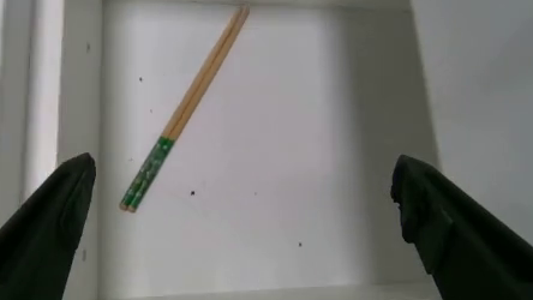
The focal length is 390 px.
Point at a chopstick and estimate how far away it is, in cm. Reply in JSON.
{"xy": [185, 111], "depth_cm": 35.7}
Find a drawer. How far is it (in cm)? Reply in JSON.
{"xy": [259, 258], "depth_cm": 33.2}
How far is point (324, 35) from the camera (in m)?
0.37
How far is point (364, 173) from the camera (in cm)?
35.2
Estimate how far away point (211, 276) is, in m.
0.33
